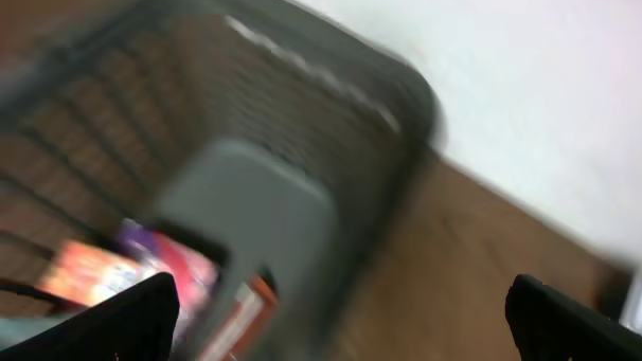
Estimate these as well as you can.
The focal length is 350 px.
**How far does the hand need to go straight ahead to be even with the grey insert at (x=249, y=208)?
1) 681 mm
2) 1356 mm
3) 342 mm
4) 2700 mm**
3

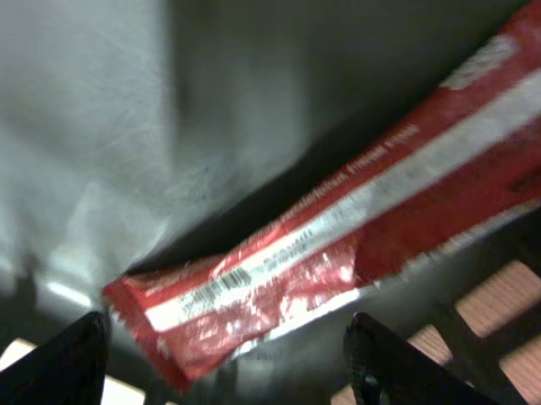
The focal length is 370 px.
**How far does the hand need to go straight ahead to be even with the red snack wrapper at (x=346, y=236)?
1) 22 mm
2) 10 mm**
1

